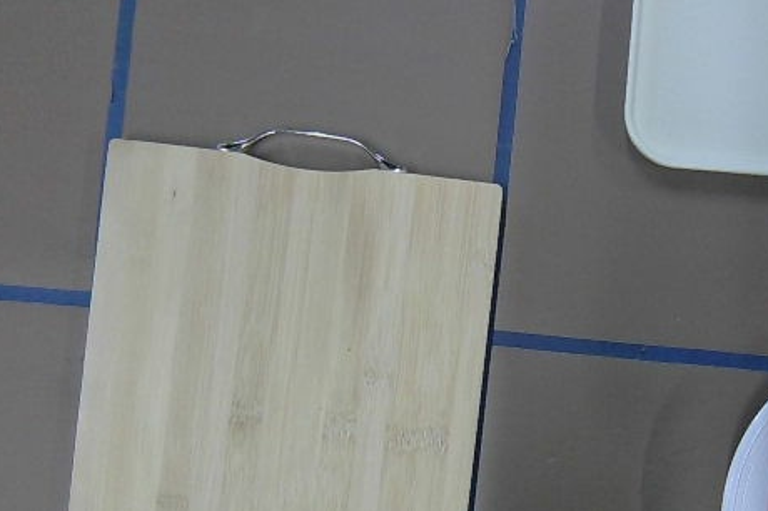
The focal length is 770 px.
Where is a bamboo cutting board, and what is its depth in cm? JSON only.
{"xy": [288, 343], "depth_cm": 48.0}
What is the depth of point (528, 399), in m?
0.491
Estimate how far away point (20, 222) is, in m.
0.481
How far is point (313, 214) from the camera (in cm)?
48.0
